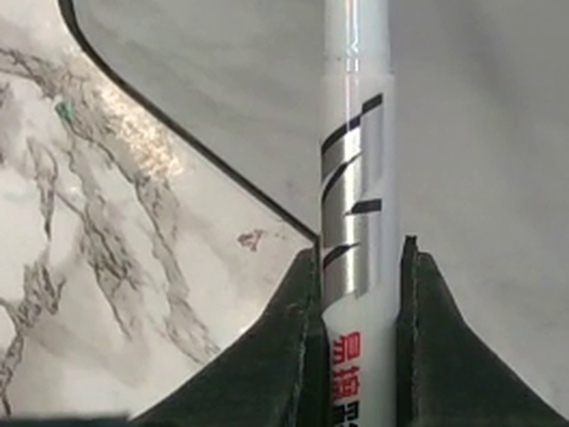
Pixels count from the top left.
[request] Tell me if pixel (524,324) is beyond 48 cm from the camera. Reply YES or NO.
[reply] NO
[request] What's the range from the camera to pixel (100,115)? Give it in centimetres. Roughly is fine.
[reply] 30
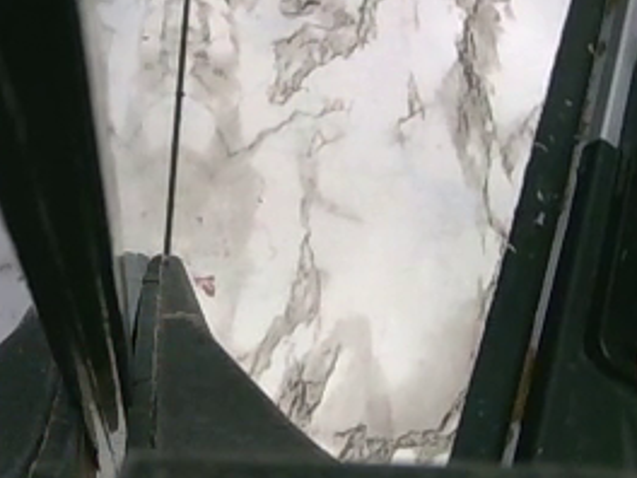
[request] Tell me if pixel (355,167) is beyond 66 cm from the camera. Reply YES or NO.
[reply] NO
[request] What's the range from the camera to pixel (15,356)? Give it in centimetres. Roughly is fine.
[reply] 10
